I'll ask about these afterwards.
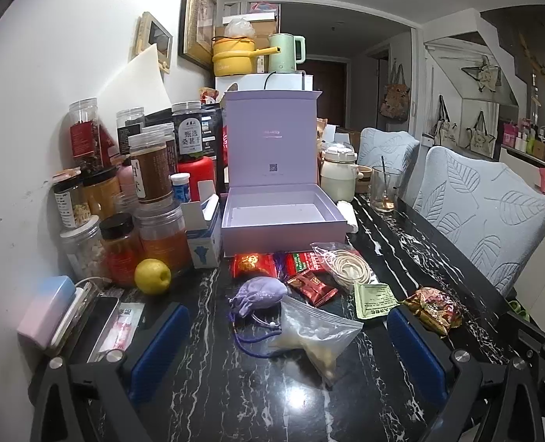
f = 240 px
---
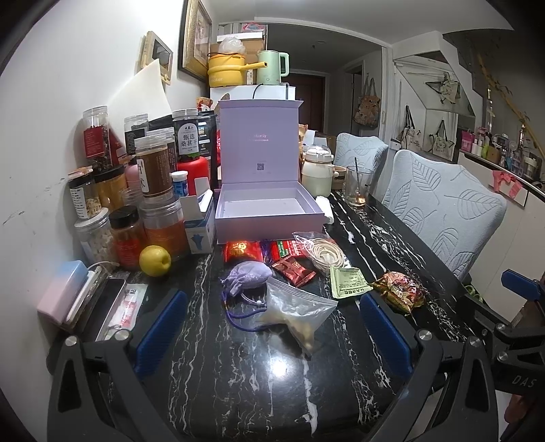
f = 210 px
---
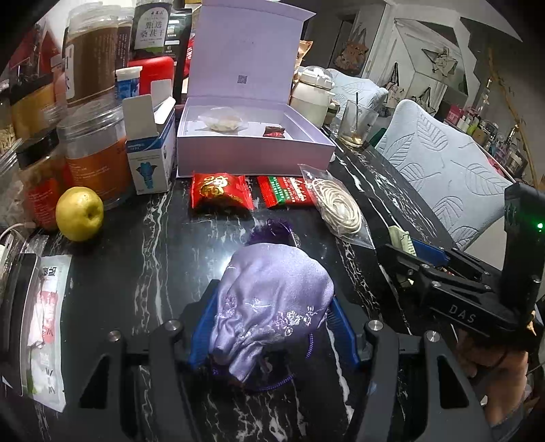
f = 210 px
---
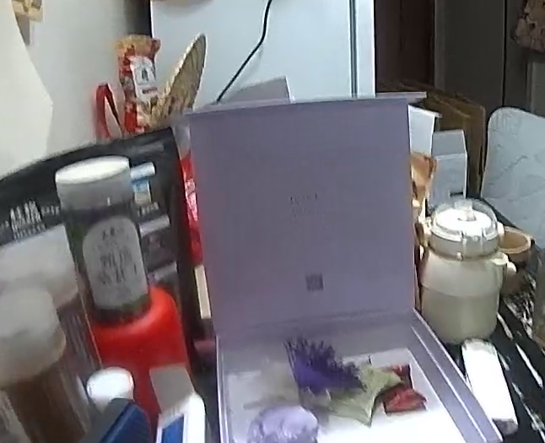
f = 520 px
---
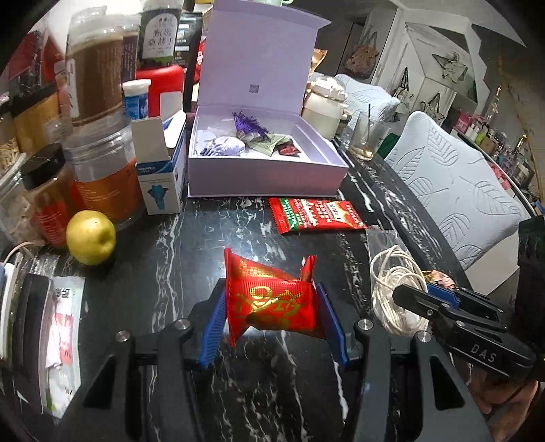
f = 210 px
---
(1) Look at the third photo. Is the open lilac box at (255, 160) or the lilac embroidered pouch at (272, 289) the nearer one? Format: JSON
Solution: {"value": "lilac embroidered pouch"}
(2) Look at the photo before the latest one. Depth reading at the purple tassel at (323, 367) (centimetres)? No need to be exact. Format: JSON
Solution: {"value_cm": 49}
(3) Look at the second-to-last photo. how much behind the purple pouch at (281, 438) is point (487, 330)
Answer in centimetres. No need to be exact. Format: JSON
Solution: {"value_cm": 14}
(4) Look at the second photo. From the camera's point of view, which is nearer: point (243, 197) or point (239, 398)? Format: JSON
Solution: {"value": "point (239, 398)"}
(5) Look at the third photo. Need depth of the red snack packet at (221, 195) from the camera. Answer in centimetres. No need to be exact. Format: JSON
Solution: {"value_cm": 20}
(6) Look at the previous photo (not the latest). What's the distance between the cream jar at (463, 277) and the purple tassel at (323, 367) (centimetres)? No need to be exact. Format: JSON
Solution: {"value_cm": 18}
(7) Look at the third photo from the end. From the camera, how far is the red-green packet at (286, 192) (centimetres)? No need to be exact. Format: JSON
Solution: {"value_cm": 25}
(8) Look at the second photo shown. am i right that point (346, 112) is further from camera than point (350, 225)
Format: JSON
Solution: {"value": true}
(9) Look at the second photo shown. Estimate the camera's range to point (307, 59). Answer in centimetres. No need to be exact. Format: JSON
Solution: {"value_cm": 240}
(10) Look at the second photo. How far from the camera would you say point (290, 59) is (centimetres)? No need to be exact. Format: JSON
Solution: {"value_cm": 247}
